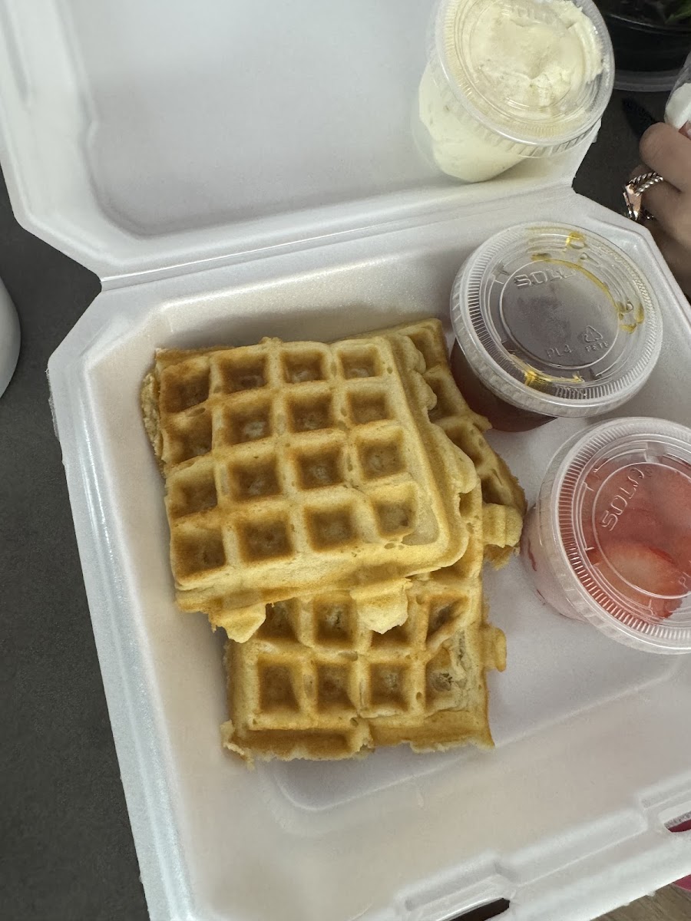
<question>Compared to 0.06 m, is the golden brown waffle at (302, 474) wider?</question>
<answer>Yes</answer>
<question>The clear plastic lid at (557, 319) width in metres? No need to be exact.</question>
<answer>0.08</answer>
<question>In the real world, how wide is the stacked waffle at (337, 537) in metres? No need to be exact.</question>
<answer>0.12</answer>
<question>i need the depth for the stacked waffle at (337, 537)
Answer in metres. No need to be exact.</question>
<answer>0.28</answer>
